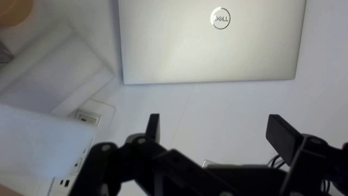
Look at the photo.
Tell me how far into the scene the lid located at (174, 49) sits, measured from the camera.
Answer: 35.2 centimeters.
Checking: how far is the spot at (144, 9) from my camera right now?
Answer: 33.3 centimeters.
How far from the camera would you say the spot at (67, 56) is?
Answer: 32.1 centimeters.
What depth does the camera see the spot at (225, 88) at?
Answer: 39.1 centimeters.
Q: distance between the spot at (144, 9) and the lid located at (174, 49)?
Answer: 8.1 centimeters.
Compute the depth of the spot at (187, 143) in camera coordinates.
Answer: 39.1 centimeters.
